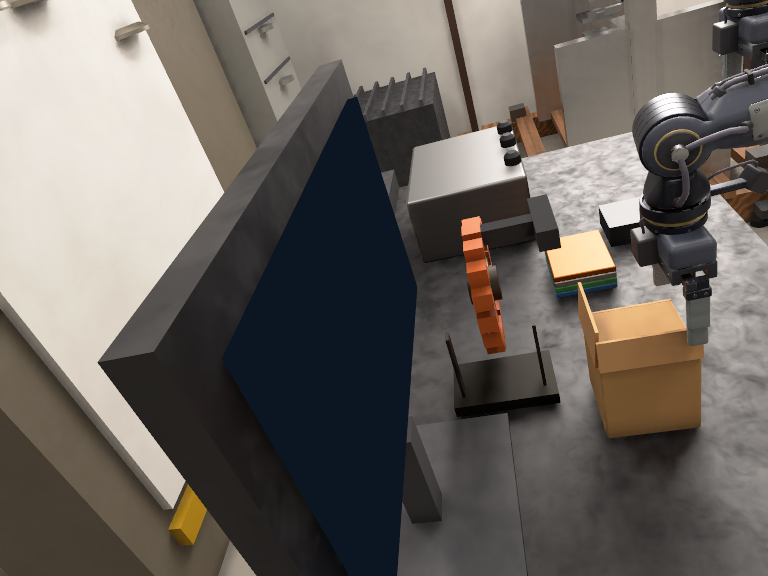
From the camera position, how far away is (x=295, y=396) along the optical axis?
357mm

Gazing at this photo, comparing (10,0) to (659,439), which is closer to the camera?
(659,439)

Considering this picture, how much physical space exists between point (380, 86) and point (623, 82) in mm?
2055

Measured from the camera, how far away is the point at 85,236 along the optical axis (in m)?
1.476

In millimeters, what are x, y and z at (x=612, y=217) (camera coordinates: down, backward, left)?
(-143, -1156, -465)

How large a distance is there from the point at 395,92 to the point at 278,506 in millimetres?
3516

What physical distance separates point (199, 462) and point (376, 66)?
13.149 ft

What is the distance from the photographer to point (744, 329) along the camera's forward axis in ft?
2.867

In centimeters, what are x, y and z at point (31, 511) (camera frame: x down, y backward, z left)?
(55.0, -139.9, 86.8)

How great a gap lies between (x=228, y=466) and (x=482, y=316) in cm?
57.3

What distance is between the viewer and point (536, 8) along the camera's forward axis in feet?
11.060

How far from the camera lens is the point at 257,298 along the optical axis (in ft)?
1.148

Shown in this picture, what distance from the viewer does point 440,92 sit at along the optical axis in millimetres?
4017

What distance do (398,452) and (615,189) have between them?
101.3 cm

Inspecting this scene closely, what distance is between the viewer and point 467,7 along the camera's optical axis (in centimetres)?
369.7

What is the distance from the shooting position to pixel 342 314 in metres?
0.480

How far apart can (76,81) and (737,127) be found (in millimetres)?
1613

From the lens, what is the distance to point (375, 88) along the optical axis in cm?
365.6

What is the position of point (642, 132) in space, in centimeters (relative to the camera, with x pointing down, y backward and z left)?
(-15.5, -56.6, -25.7)

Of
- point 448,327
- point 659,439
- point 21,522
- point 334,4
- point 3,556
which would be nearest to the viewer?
point 659,439

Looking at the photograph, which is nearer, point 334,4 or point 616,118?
point 616,118

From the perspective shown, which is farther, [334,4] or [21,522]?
[334,4]

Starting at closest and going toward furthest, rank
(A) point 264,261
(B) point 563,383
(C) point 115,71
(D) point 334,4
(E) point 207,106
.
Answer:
1. (A) point 264,261
2. (B) point 563,383
3. (C) point 115,71
4. (E) point 207,106
5. (D) point 334,4
